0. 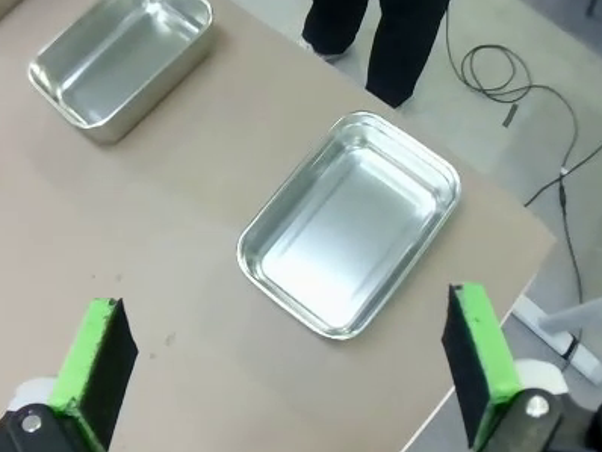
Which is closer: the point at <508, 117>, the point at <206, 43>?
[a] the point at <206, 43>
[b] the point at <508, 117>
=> a
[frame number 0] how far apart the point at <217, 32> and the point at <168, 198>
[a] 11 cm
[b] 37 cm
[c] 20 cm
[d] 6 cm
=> c
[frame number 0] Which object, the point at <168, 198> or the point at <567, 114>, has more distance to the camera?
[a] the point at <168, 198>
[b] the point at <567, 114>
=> b
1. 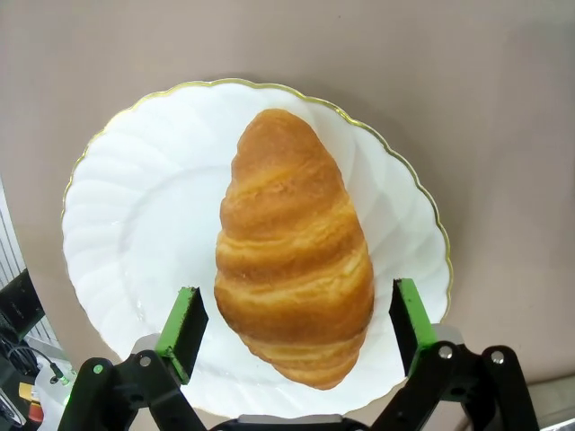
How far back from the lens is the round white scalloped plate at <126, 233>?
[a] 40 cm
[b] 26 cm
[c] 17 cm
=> c
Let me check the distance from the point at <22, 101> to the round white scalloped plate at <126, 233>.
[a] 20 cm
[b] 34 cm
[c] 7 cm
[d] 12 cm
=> d
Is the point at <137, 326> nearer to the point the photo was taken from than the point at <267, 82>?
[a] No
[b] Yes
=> a
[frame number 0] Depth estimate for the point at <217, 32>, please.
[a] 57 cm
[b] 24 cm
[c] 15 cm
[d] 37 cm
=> a
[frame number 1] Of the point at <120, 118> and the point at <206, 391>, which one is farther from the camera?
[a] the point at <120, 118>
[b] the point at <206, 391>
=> b
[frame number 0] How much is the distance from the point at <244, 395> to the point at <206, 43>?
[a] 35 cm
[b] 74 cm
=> a
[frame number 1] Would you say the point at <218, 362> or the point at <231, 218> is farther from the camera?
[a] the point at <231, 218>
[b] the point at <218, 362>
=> b
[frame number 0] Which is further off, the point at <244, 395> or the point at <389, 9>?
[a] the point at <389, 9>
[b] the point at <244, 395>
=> a
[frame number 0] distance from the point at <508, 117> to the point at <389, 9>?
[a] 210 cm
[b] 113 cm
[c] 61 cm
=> c
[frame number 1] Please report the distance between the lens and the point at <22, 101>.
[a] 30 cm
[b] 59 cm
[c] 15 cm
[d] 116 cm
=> c
